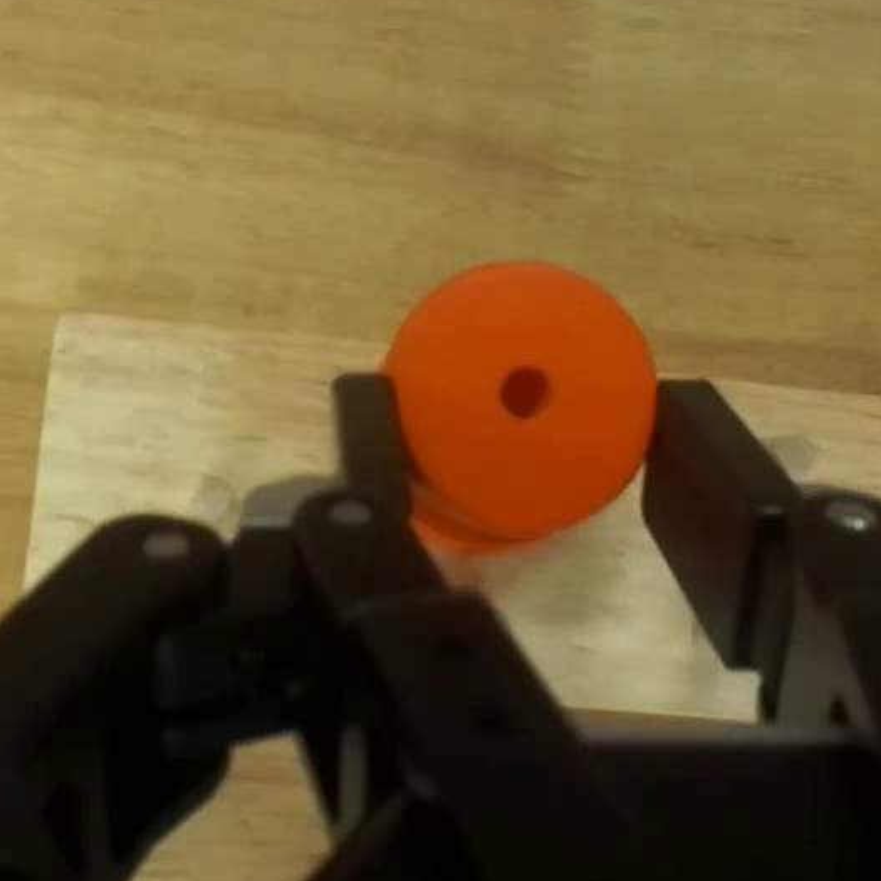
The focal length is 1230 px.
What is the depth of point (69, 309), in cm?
20.4
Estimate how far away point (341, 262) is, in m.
0.209
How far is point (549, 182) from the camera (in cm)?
21.5
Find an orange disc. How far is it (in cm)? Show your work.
Pixel: (521, 373)
Opposite edges: (496, 265), (553, 531)
Size in pixels = √((553 − 496)² + (531 − 265)²) = 272 px
Actual size ≈ 3.5 cm
Depth = focal length × actual size / size in pixels = 1230 × 3.5 / 272 = 15.8 cm
